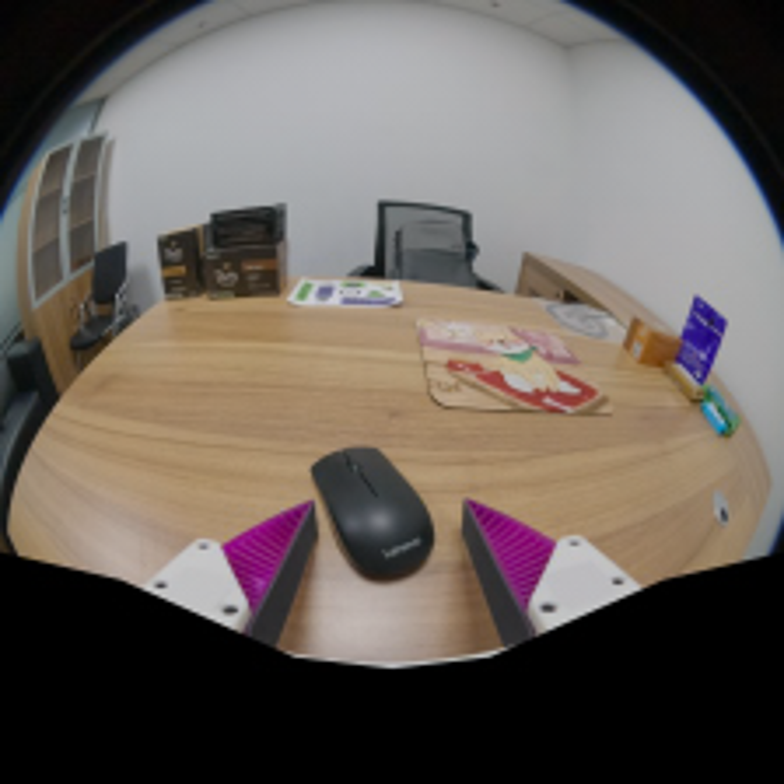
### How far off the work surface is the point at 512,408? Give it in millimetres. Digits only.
0

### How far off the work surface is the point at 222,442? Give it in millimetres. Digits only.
0

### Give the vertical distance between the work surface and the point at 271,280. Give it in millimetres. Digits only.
29

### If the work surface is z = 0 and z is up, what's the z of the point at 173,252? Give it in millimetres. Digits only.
104

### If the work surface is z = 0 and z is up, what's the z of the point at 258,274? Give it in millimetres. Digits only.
43

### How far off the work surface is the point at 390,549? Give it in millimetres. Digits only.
28

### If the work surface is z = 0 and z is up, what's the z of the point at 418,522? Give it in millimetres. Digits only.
31

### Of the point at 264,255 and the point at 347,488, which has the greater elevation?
point at 264,255

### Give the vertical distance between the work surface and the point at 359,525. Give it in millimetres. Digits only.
30

